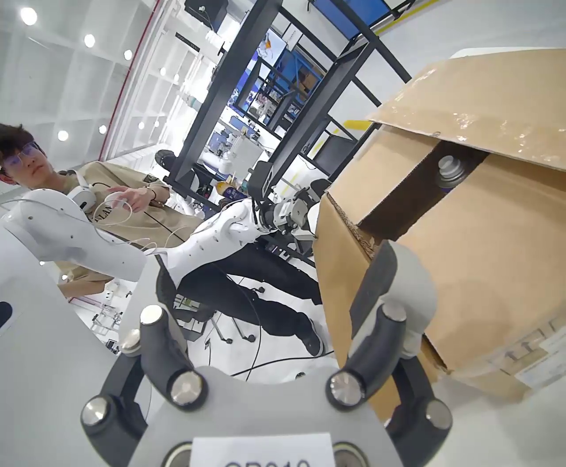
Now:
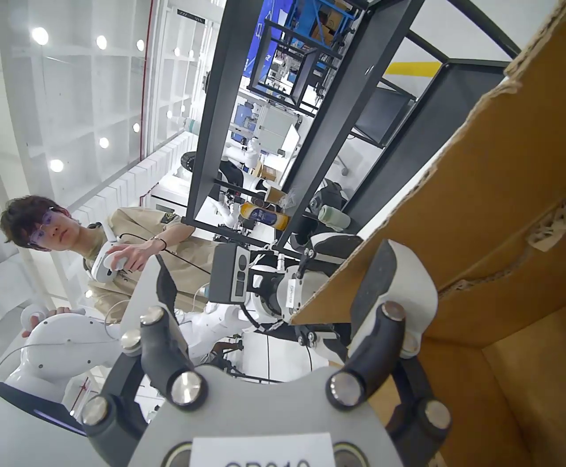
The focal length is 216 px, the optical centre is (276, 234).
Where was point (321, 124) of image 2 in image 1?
[290, 135]
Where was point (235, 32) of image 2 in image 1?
[242, 47]
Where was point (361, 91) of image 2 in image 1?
[321, 107]
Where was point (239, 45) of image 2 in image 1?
[241, 59]
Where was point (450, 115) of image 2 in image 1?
hidden
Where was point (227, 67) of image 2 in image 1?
[231, 69]
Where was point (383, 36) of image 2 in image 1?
[339, 77]
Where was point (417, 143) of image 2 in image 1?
hidden
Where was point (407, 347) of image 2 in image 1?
on the gripper
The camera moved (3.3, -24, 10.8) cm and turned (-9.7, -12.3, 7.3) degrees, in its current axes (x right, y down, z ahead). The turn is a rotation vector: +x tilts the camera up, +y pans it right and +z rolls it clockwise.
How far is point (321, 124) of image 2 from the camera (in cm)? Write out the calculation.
Match in image 1: (290, 135)
Lens distortion: small
Corrected for the turn = (290, 135) rotated by (9.7, 12.3, -7.3) degrees = (325, 78)
Parallax in y = 78 - 124 = -46 px
Pixels from centre = 78 - 234 = -156 px
Depth = (focal length * move down - pixels from centre * move ahead) / parallax = (216 * (-24) - (-156) * 10.8) / (-46) = (-5184 - (-1684.8)) / (-46) = -3499.2 / (-46) = 76.1 cm
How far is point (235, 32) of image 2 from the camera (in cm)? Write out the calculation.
Match in image 1: (242, 47)
Lens distortion: too large to triangulate
Estimated depth: about 46.0 cm
